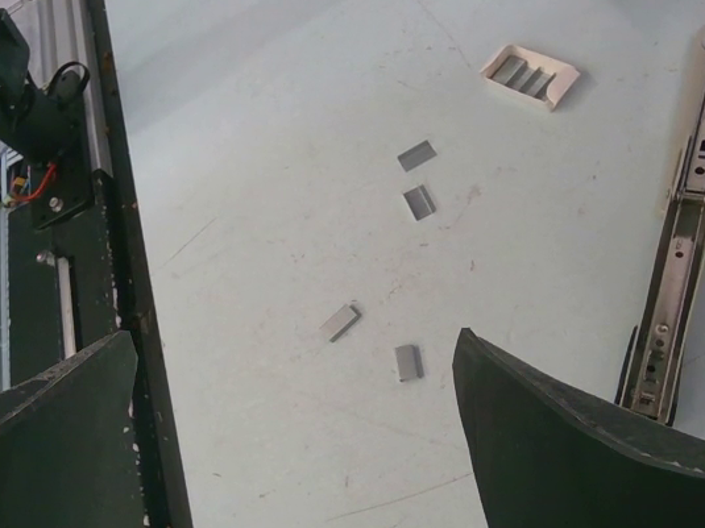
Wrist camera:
Prompt: Estimate how far from the lens pixel column 476, row 364 is. Tell me briefly.
Response: Somewhere near 13.3 cm.

Prompt: From the camera, how far is pixel column 28, row 436? Tell me briefly.
Response: Roughly 8.4 cm from the viewpoint.

Prompt: Please report the distance between the lens and pixel column 281, row 90. Tell me briefly.
Response: 51.7 cm from the camera.

